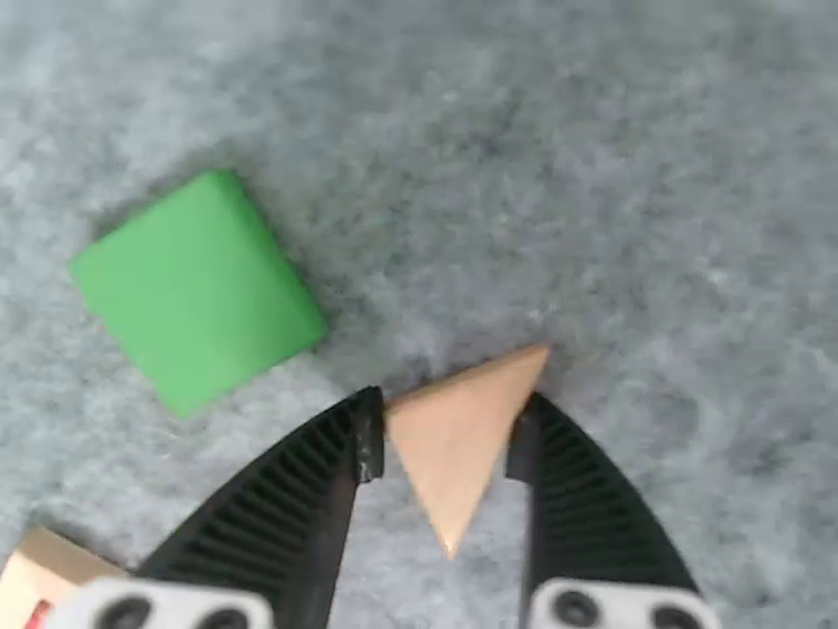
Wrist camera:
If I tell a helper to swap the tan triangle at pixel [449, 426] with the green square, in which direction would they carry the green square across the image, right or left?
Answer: right
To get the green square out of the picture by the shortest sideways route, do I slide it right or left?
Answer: left
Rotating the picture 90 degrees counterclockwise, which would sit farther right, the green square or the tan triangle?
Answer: the tan triangle
